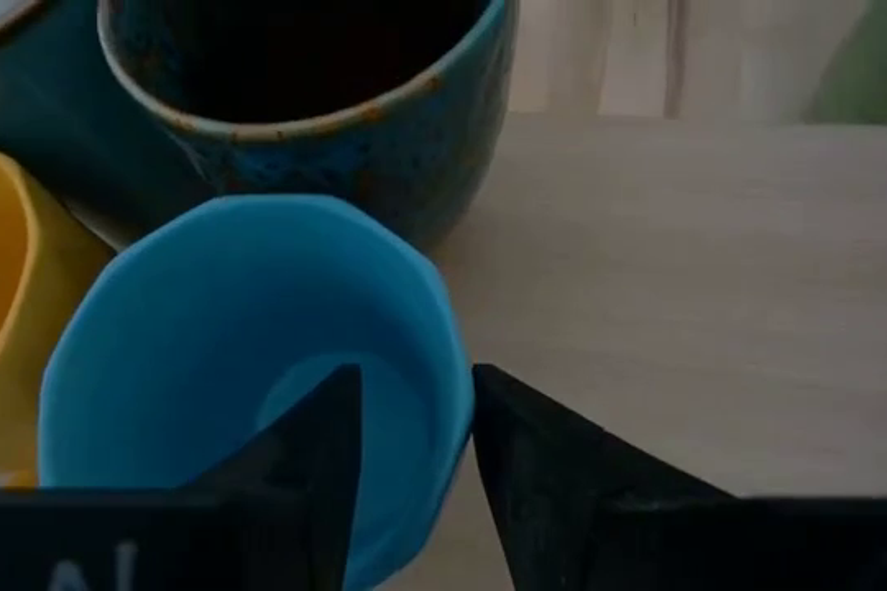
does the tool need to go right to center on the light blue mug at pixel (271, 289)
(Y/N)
N.
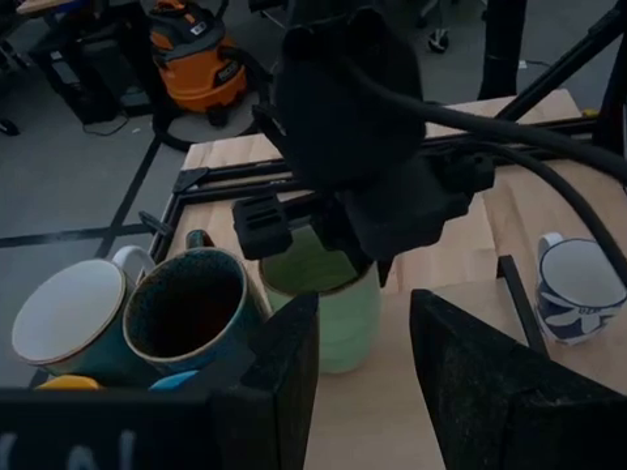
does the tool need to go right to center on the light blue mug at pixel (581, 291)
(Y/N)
Y.
